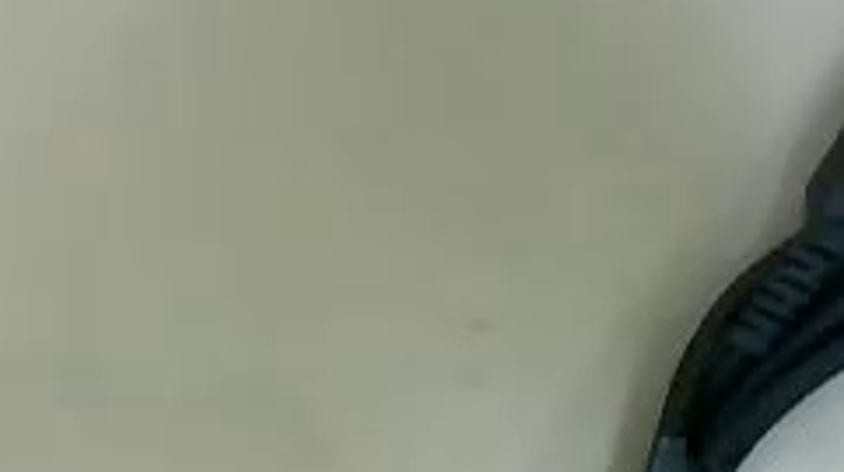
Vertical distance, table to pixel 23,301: 0.0 in
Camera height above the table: 7.5 in
